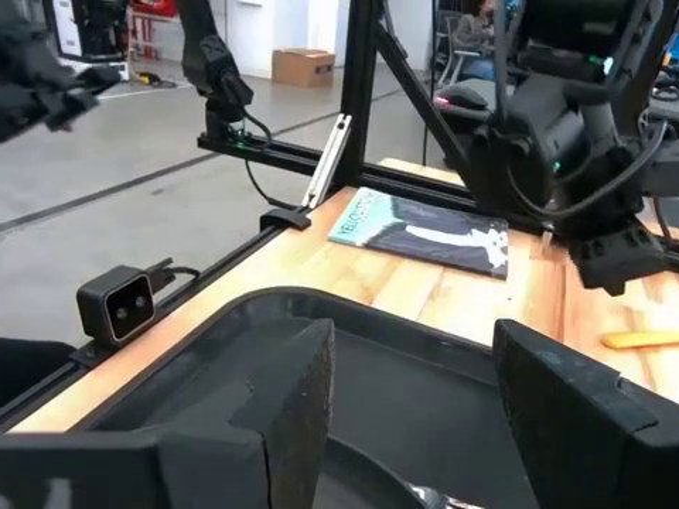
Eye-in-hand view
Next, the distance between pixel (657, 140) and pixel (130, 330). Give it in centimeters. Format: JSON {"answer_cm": 41.8}
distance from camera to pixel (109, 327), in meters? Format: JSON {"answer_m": 0.352}
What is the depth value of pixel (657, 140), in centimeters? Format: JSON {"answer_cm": 30.9}
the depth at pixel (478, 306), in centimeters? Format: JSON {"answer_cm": 45.8}
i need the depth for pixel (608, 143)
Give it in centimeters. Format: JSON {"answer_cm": 31.0}
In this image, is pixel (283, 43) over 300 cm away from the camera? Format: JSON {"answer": true}
